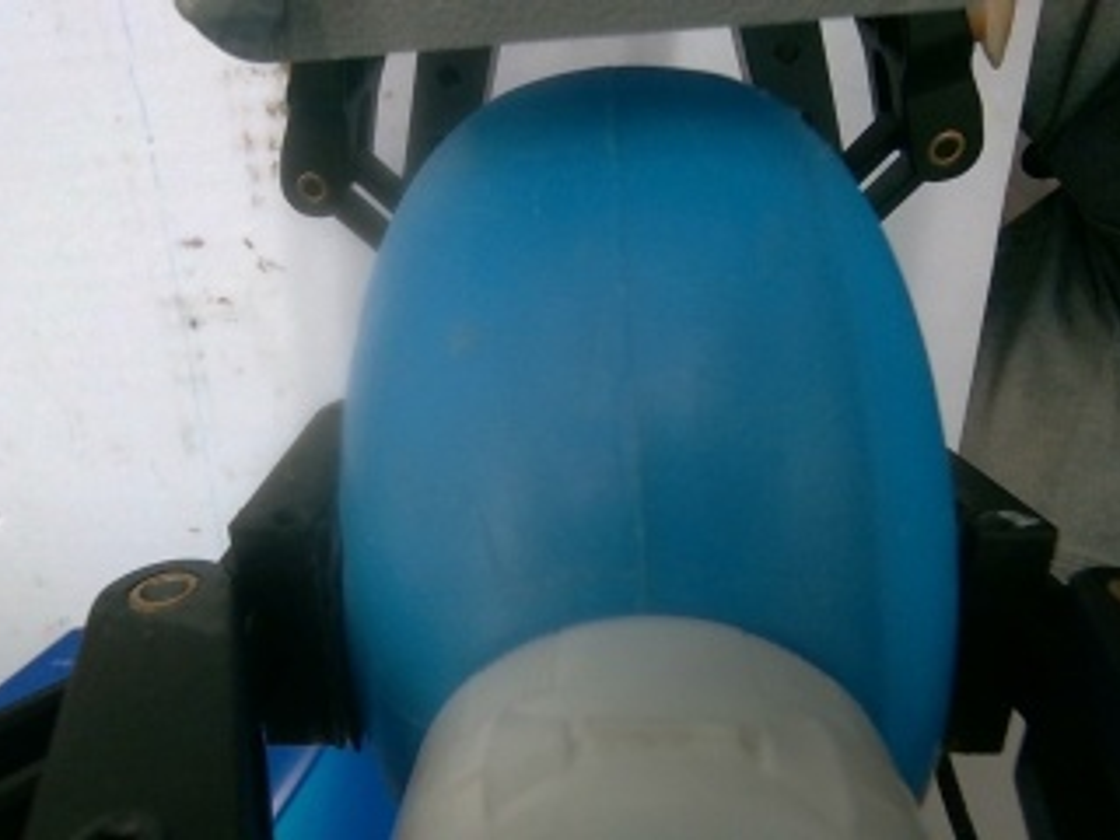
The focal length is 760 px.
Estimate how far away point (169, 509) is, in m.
0.33
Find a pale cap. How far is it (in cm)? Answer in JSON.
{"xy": [666, 750], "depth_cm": 4.8}
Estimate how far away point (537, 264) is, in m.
0.07
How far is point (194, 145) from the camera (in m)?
0.28
